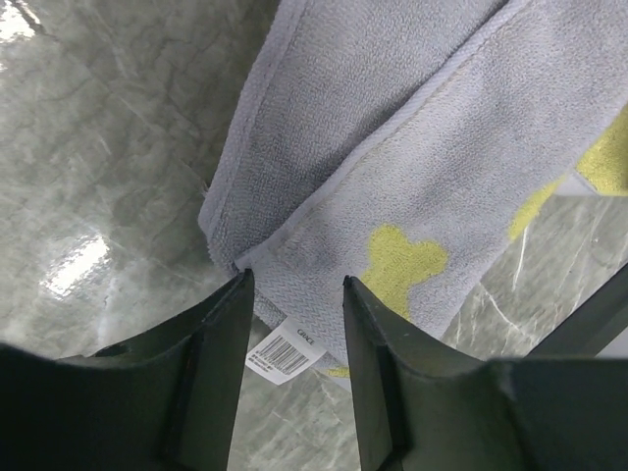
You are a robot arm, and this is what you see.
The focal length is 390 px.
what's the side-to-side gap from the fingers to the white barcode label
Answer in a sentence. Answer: My estimate is 0.007 m to the left.
